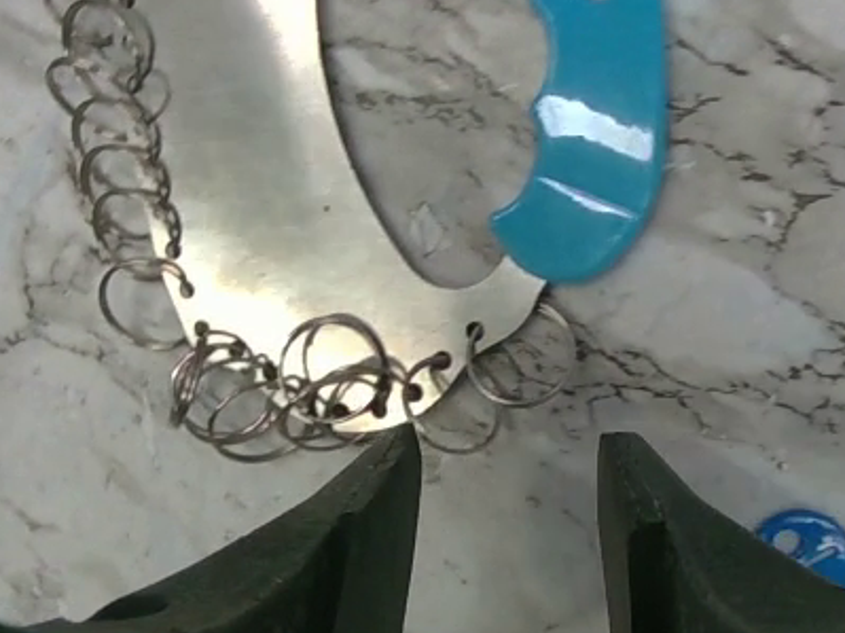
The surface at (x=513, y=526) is 0.00 meters above the table.
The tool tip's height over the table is 0.03 meters.
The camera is 0.18 meters above the table.
